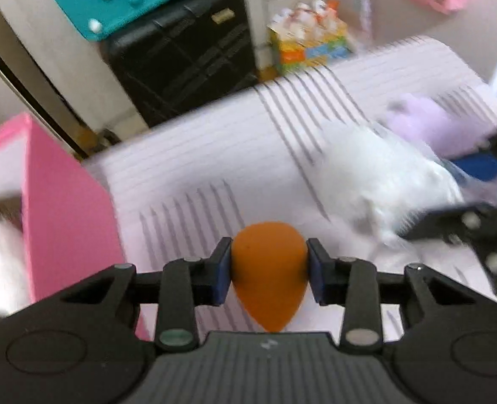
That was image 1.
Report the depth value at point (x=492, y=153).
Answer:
approx. 12.8 cm
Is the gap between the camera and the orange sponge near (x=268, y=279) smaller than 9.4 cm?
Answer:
no
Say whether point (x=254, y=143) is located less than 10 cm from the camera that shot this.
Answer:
no
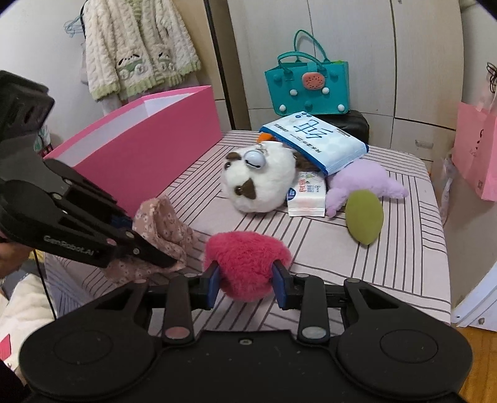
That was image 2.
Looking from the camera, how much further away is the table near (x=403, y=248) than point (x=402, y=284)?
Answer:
approx. 2.6 cm
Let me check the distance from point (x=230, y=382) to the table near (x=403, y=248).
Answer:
approx. 21.4 cm
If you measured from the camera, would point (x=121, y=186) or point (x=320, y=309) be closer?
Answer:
point (x=320, y=309)
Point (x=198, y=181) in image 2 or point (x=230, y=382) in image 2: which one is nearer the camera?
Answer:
point (x=230, y=382) in image 2
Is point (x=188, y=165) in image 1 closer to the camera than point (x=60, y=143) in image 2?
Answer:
yes
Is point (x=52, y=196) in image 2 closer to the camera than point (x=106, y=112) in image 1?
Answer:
yes
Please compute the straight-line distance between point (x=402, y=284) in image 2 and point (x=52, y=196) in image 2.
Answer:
approx. 28.0 cm
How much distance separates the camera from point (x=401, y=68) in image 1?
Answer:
approx. 26.4 cm
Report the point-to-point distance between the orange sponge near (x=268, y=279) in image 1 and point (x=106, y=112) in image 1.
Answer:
approx. 100.6 cm
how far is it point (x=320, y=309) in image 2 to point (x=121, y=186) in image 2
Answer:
approx. 26.5 cm
